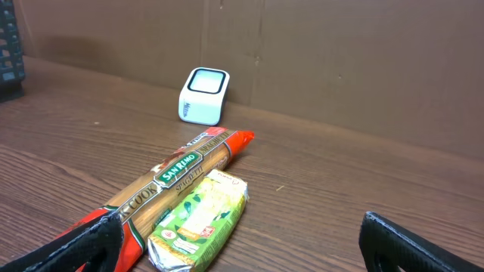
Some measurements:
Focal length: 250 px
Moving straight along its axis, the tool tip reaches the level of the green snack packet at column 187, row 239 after 106 mm.
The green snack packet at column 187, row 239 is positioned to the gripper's left.
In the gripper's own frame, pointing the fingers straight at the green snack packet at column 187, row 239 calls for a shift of 53 mm to the left and 124 mm down.
